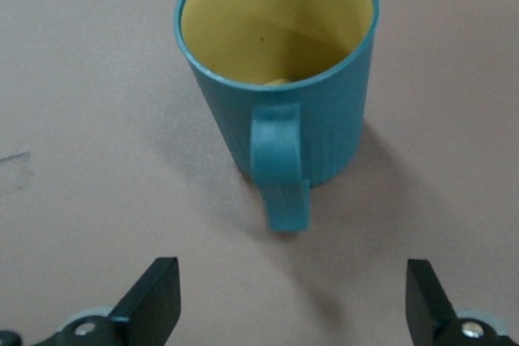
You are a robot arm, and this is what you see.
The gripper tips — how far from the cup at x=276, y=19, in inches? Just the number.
5.2
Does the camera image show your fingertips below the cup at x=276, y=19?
yes
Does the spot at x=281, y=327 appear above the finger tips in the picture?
no
